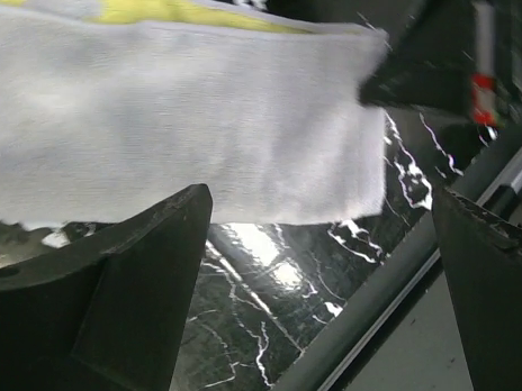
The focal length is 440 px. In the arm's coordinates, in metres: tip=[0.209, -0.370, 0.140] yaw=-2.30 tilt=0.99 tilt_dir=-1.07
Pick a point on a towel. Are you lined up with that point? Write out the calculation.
Towel: at (118, 90)
Spot straight below the gripper: (226, 185)
Offset right in the picture ≈ -0.061 m
Offset up in the picture ≈ 0.052 m
Picture right, in the arm's axes = (cos(yaw), sin(yaw)) = (cos(-2.30), sin(-2.30)) = (-0.666, -0.746)
Picture up, in the arm's axes = (-sin(yaw), cos(yaw)) = (0.746, -0.666)
Move = offset right · picture right + offset up · picture up = -0.061 · (-0.666, -0.746) + 0.052 · (0.746, -0.666) = (0.079, 0.011) m
Target = tip + move = (0.209, -0.370) + (0.079, 0.011) = (0.288, -0.359) m
Distance to move = √(0.079² + 0.011²) = 0.080 m
Lined up (within 0.02 m)? 0.080 ≥ 0.02, so no
